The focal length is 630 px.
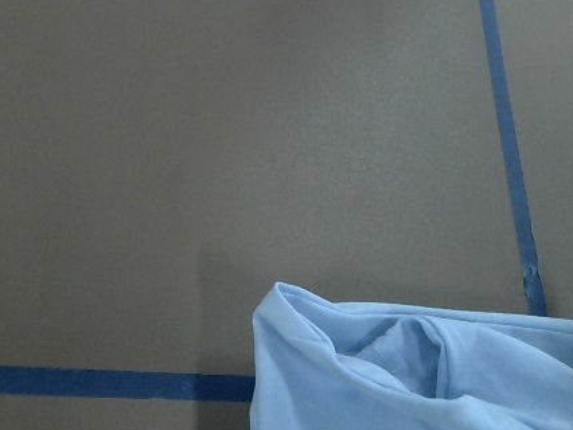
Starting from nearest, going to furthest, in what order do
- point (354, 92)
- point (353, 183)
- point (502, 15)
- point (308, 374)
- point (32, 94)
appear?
point (308, 374), point (32, 94), point (353, 183), point (354, 92), point (502, 15)

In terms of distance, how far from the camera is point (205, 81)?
295 millimetres

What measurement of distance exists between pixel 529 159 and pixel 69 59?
9.31 inches

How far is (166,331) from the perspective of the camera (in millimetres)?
248

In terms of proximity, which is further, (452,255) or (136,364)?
(452,255)

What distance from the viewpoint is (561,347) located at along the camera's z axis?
0.290 m

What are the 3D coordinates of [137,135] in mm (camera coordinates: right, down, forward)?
(-66, -35, 275)

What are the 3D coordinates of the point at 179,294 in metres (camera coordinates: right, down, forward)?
(-0.044, 0.033, 0.255)

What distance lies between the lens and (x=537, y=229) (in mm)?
319

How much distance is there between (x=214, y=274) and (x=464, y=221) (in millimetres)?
128

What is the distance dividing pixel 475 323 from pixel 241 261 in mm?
107

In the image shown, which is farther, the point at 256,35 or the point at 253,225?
the point at 256,35

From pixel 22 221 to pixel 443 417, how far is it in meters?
0.182

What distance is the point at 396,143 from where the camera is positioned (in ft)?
1.027

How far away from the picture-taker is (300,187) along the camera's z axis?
28.8 centimetres

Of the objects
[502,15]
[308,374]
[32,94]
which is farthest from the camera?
[502,15]

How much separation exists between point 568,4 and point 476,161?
144 mm

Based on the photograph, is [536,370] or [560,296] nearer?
[536,370]

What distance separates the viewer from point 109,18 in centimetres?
29.3

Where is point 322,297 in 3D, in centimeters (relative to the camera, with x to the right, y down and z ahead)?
(1.5, 3.6, 27.1)

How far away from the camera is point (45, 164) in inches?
10.19

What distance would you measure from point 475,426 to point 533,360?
0.147 ft

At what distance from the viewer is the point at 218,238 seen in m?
0.268
